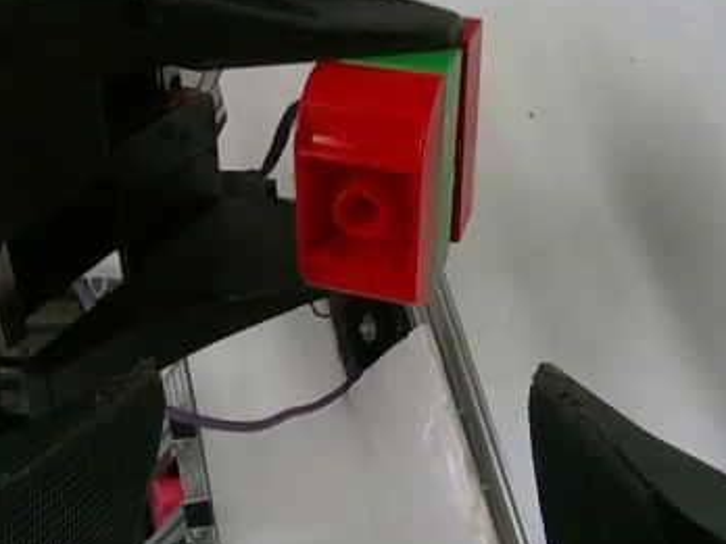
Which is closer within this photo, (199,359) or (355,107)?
(355,107)

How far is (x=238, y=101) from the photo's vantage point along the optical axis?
83.8 cm

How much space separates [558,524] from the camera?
12.2cm

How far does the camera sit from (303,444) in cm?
73.2

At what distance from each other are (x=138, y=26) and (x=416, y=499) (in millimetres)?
456

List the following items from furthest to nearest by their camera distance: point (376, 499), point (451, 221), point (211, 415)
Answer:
point (211, 415)
point (376, 499)
point (451, 221)

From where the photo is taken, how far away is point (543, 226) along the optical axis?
1.526 feet

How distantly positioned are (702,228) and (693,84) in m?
0.067

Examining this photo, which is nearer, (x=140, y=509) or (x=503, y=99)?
(x=140, y=509)

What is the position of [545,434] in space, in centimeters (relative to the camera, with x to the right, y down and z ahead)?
(3.0, 2.6, 13.1)

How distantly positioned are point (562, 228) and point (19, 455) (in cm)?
38.8

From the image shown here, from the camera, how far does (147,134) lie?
23.5 cm

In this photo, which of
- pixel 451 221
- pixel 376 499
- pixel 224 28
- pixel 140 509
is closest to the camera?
pixel 140 509

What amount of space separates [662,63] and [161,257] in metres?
0.268

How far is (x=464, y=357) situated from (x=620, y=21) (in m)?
0.228

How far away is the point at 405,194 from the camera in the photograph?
0.201 meters

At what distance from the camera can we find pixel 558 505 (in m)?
0.122

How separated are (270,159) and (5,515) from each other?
0.665 metres

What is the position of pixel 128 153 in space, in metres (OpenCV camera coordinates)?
(-0.065, -0.033, 0.229)

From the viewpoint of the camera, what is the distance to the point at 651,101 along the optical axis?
39.8 centimetres

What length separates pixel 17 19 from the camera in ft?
0.535

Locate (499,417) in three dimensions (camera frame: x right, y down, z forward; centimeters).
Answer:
(8.4, 9.0, 50.1)
